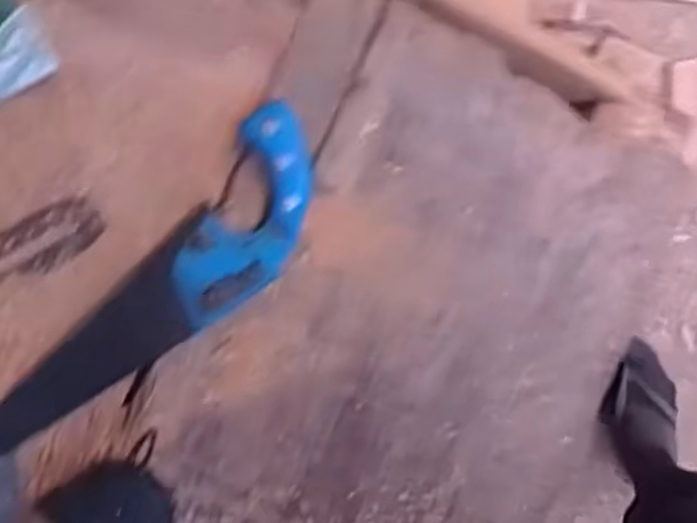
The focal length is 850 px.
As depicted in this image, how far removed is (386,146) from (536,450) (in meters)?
0.29

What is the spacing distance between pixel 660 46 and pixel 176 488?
1.09 metres

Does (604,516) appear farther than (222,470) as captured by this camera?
Yes

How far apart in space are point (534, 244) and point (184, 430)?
32.4 centimetres

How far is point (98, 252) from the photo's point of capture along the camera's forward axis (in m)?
0.69

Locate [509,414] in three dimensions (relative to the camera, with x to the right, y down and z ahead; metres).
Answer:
(0.137, 0.130, 0.709)

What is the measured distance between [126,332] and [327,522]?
0.23m

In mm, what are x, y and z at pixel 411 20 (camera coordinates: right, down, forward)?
(51, -190, 677)

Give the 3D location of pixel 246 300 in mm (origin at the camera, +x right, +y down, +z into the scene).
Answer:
(-79, 31, 666)

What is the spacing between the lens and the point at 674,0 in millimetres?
1358

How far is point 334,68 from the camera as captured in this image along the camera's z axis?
2.192 feet

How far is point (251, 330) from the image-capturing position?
675 mm

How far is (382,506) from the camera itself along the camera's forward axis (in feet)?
2.28

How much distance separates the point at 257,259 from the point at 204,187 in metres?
0.09

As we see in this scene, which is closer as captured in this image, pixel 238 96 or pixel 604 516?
pixel 238 96

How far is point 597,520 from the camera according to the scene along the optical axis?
144.8 cm

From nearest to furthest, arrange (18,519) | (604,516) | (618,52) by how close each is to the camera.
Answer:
(18,519) < (618,52) < (604,516)

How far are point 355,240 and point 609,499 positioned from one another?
3.226 feet

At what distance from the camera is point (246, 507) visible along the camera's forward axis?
2.243 ft

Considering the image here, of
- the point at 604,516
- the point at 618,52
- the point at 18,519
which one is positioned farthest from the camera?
the point at 604,516

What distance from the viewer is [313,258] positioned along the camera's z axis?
67.4 centimetres

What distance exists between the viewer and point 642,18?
136.2 centimetres

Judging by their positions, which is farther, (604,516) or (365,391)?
(604,516)
